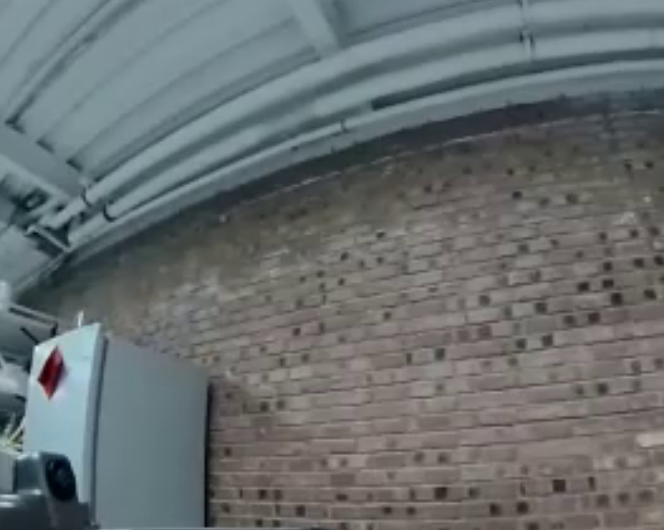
Is pixel (x=422, y=223) nearer the camera than pixel (x=326, y=132), or is it the reverse? Reply in plain English.
Answer:
Pixel (x=422, y=223) is nearer.
Is pixel (x=445, y=112) nearer the camera than pixel (x=236, y=490), or is it the reverse? Reply in plain English.
Answer:
Pixel (x=236, y=490) is nearer.
Is pixel (x=379, y=422) nearer the camera than pixel (x=432, y=246), or is it the reverse? Reply in plain English.
Answer:
Pixel (x=379, y=422) is nearer.
Can you tell if pixel (x=526, y=233) is more than 0.7 metres away from the camera? Yes or no?
Answer:
yes
Estimate the real-world distance between pixel (x=526, y=233) and pixel (x=422, y=223). Reply in plain English.
Answer:
0.40 metres
If I drew a straight line from pixel (x=326, y=132) to pixel (x=379, y=422), how long would it be? Reply in plain English.
Answer:
~1.28 metres
